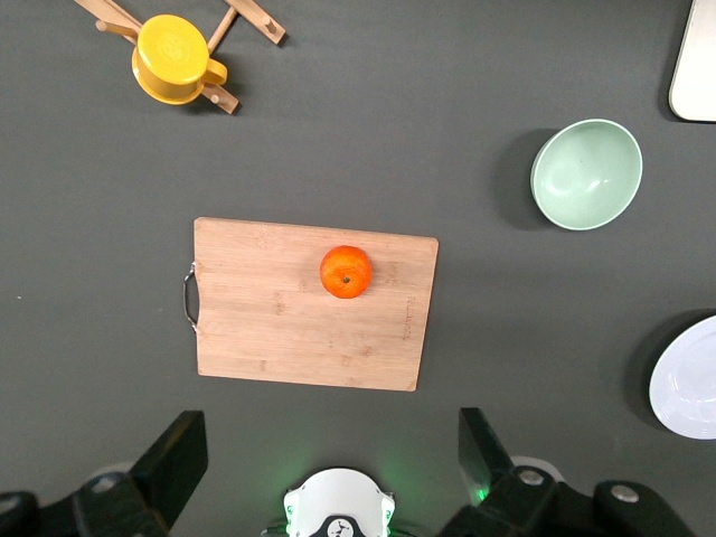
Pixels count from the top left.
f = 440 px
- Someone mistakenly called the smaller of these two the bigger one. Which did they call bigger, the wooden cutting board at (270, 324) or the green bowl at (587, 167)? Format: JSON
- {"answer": "the green bowl"}
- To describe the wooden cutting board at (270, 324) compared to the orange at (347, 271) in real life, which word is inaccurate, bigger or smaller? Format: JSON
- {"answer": "smaller"}
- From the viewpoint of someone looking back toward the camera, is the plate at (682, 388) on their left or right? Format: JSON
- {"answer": "left"}
